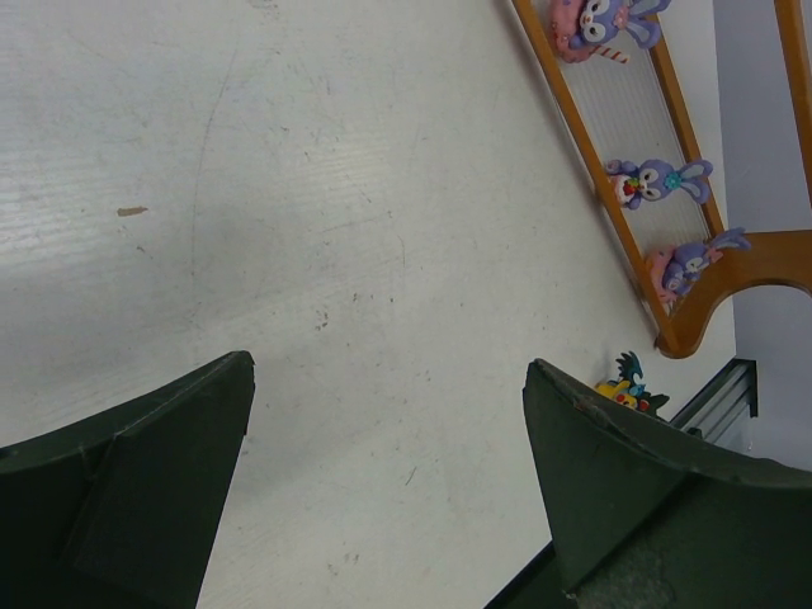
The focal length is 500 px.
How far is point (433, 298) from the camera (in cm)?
34.2
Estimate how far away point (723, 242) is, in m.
0.48
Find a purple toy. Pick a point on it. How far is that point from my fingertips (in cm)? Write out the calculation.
Where the fingertips would meet: pixel (386, 367), depth ≈ 14.9 cm
Purple toy: pixel (652, 180), depth ≈ 43.4 cm
Ahead = object depth − fingertip depth = 43.4 − 14.9 = 28.5 cm
Right of the fingertips ≈ 22.4 cm
Down from the fingertips ≈ -13.1 cm
Straight-line distance = √(ahead² + right² + down²) = √(28.5² + 22.4² + (-13.1)²) = 38.5 cm
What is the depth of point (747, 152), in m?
0.68
